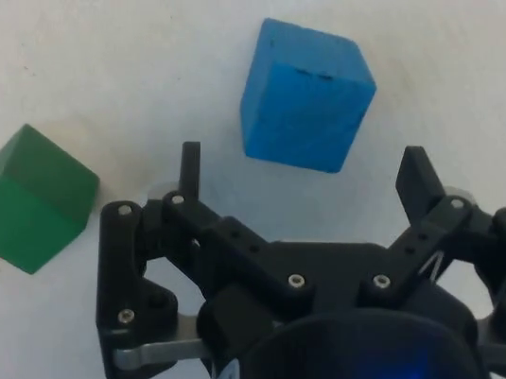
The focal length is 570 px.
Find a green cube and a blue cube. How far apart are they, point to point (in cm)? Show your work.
Green cube: pixel (26, 199), depth ≈ 28.8 cm
Blue cube: pixel (306, 94), depth ≈ 25.4 cm
Difference in the image plane ≈ 14.3 cm
Depth difference = 28.8 - 25.4 = 3.4 cm
Straight-line distance = √(difference in the image plane² + depth difference²) = √(14.3² + 3.4²) = 14.7 cm
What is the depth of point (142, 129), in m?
0.321
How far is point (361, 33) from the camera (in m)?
0.292
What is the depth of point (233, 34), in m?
0.289
